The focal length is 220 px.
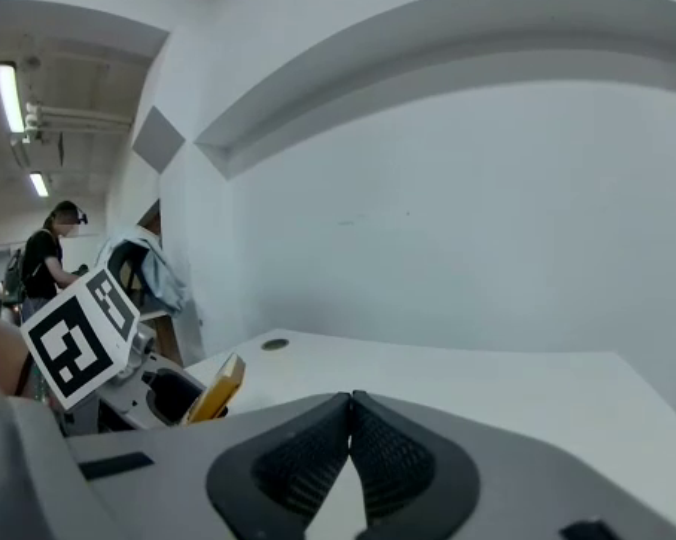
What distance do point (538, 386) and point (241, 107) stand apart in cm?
102.8

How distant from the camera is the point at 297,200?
0.698 meters

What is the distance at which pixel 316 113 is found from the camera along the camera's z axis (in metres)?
0.624

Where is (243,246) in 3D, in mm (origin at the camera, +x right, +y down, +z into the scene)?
(-383, -98, 883)

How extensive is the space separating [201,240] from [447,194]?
861 millimetres

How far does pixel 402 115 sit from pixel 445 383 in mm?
597

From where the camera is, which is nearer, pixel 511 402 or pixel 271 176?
pixel 511 402

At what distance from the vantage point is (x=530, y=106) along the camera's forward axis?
32.2 centimetres

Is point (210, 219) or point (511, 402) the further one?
point (210, 219)

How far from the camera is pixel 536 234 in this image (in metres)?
0.359

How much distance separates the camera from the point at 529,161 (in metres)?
0.348

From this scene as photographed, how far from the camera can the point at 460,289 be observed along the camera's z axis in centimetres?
46.0

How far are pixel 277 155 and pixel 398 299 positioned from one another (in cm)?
62.0

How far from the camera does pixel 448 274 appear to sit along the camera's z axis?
47.3 centimetres

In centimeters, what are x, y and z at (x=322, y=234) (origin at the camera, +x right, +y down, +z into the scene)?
(-4.6, -10.5, 65.7)

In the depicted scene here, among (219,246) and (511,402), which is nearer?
(511,402)

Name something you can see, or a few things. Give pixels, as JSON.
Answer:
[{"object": "table", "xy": [475, 369]}, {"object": "person", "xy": [55, 256]}]

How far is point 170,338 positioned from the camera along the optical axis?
1.730 meters
